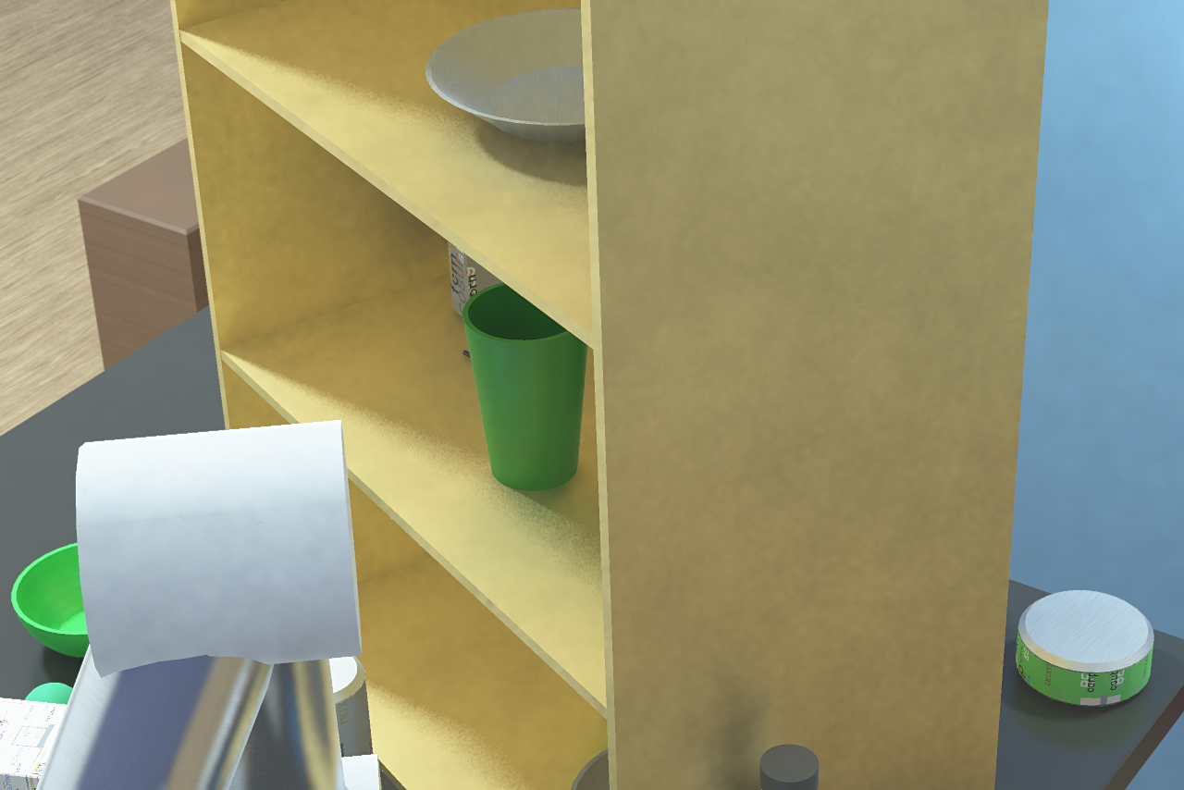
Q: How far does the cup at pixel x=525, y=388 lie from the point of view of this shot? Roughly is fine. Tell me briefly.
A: Looking through the camera, the cup at pixel x=525, y=388 is about 1.4 m away.
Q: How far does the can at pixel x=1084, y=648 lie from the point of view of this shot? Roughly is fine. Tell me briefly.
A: Looking through the camera, the can at pixel x=1084, y=648 is about 1.6 m away.
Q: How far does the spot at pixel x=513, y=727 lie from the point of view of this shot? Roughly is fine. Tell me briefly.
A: Looking through the camera, the spot at pixel x=513, y=727 is about 1.6 m away.
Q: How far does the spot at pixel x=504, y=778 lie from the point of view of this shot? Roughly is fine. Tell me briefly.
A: Looking through the camera, the spot at pixel x=504, y=778 is about 1.5 m away.
